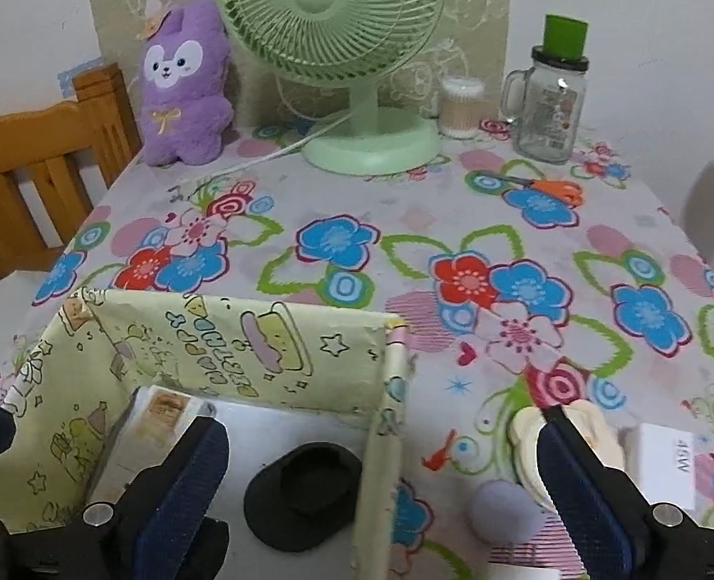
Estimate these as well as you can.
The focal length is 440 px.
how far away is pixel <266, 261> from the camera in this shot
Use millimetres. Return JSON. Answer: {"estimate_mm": 380}
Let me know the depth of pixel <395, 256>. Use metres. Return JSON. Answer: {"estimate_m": 0.370}
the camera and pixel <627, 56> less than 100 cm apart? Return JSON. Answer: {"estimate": true}
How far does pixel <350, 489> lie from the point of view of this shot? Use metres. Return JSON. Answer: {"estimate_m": 0.214}
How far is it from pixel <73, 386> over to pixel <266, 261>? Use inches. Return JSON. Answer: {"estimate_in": 8.0}
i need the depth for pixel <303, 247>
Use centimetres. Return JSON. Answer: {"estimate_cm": 39.2}
